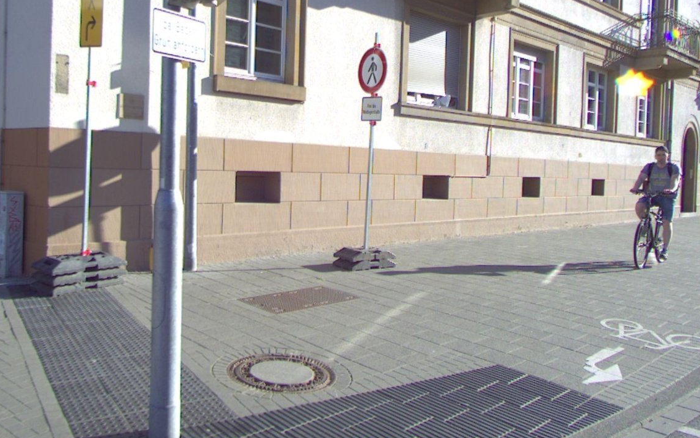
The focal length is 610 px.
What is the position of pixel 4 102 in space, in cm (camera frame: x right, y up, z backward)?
(-406, 132, -668)

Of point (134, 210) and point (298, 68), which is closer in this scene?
point (134, 210)

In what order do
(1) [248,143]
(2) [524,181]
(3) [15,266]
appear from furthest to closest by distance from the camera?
(2) [524,181]
(1) [248,143]
(3) [15,266]

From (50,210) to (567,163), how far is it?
1233cm

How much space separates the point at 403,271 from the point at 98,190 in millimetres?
3853

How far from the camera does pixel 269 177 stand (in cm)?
884

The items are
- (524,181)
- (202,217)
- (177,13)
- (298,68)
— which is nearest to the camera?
(177,13)

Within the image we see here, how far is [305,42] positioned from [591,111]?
12.8m

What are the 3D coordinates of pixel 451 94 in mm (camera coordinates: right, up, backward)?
(1895, 2287, -11856)

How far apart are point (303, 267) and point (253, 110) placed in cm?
218

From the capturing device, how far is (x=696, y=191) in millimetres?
23071

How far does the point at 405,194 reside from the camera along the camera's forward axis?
35.5 feet

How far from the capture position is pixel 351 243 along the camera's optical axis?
9.83 metres

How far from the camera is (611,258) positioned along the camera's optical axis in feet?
33.5

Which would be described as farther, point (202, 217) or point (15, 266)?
point (202, 217)

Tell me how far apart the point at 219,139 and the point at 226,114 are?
350mm

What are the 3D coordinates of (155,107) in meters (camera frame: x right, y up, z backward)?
(-2.34, 1.30, -7.11)

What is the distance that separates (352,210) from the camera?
981 centimetres

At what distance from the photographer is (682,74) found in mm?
21015

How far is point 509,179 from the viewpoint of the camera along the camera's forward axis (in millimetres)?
13362

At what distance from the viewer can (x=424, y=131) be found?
1108 centimetres

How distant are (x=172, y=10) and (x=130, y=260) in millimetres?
4628

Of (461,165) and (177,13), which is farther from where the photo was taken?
(461,165)
